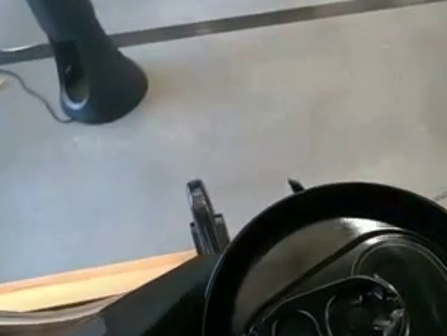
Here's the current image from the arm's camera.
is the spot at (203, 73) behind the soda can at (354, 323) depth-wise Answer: yes
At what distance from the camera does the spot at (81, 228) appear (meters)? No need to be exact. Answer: 1.34 meters
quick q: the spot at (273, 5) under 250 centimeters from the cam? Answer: yes
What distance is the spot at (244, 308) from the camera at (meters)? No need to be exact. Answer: 0.09 meters
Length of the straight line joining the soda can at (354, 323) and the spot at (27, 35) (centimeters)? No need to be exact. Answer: 194 centimeters
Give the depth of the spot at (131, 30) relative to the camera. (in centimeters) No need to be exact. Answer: 179 centimeters
